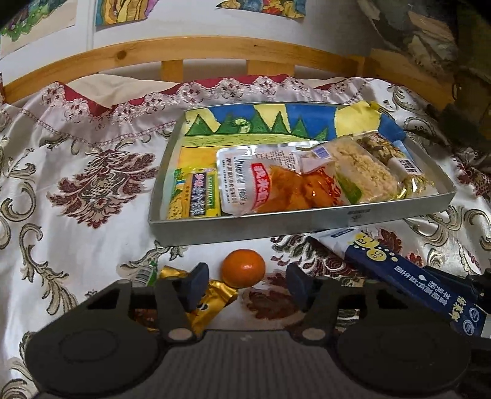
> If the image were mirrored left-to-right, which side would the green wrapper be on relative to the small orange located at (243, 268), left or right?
Right
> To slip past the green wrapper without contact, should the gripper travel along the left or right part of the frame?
Right
